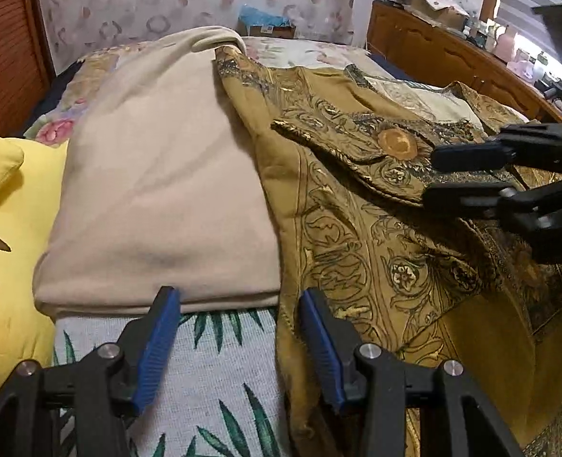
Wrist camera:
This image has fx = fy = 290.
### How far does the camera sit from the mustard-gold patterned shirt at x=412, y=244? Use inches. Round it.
6

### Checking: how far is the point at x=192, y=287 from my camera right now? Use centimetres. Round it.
11

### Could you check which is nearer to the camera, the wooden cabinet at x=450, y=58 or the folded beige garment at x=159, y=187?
folded beige garment

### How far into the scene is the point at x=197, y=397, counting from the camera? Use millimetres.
96

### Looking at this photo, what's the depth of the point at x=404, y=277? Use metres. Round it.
0.13

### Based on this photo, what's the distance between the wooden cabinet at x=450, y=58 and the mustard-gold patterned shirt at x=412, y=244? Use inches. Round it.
69

